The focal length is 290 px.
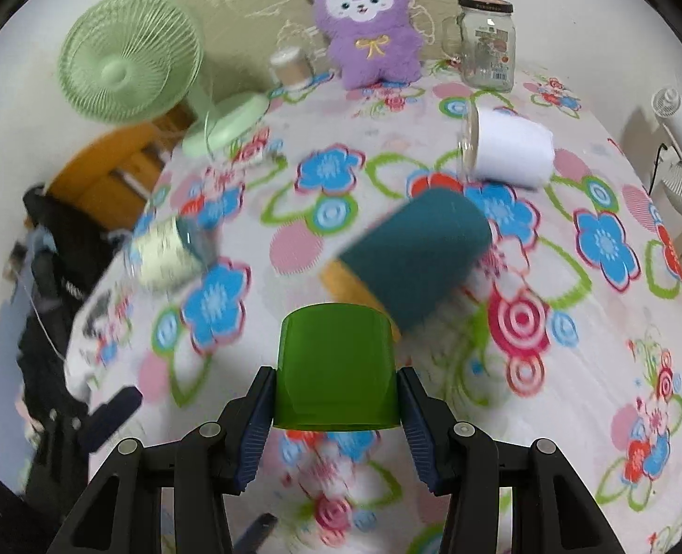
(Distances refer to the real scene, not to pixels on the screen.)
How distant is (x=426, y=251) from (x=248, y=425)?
0.129 meters

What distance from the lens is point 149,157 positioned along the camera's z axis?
535 mm

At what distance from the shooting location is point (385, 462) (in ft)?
0.511

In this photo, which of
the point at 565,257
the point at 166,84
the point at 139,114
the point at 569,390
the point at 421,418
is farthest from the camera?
the point at 139,114

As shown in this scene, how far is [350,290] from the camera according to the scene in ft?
0.508

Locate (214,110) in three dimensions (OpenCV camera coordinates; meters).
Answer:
(-0.207, -0.283, 0.387)

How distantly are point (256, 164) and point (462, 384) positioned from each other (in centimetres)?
32.6

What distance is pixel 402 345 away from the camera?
189 mm

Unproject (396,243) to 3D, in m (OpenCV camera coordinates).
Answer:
(0.032, -0.019, 0.163)

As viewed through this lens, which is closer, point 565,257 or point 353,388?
point 353,388

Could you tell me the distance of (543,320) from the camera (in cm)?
16.7

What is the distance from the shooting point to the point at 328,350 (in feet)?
0.330

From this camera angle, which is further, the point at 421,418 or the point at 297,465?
the point at 297,465

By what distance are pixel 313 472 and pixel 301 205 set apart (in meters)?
0.233

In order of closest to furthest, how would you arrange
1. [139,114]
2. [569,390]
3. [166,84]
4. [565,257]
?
[569,390]
[565,257]
[166,84]
[139,114]

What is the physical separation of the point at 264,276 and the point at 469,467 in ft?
0.724

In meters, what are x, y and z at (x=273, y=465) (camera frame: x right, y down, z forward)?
(-0.049, 0.135, 0.171)

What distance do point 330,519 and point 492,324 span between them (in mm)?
176

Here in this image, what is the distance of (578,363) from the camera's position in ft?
0.475

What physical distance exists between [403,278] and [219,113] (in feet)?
1.500

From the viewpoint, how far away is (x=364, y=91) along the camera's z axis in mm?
357

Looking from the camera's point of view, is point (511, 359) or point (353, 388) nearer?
point (353, 388)

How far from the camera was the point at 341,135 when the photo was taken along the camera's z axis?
0.313m
